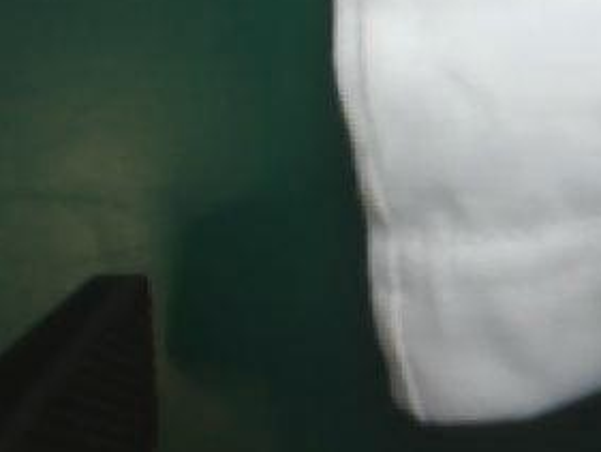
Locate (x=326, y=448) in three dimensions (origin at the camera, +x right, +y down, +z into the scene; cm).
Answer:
(0.4, 2.8, 14.1)

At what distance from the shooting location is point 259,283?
5.38 inches

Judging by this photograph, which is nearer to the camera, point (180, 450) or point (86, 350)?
point (86, 350)

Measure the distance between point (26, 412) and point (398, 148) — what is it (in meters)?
0.051

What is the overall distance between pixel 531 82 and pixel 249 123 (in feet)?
0.116

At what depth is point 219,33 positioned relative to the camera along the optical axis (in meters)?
0.129

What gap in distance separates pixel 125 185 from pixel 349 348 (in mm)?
35

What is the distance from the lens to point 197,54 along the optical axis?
0.428 ft

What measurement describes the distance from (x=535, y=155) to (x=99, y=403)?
0.054m

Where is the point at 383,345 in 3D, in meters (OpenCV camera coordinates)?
(0.010, 0.015, 0.133)

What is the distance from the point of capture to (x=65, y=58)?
0.134 metres

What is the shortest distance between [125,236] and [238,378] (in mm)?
23

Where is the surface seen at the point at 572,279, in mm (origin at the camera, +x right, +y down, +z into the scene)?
(32, 6, 124)

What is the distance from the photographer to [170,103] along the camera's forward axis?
0.436 feet

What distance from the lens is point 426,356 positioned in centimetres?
12.9

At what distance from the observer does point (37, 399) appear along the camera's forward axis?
9.4cm

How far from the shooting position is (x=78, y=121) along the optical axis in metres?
0.136

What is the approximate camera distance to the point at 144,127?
5.30 inches
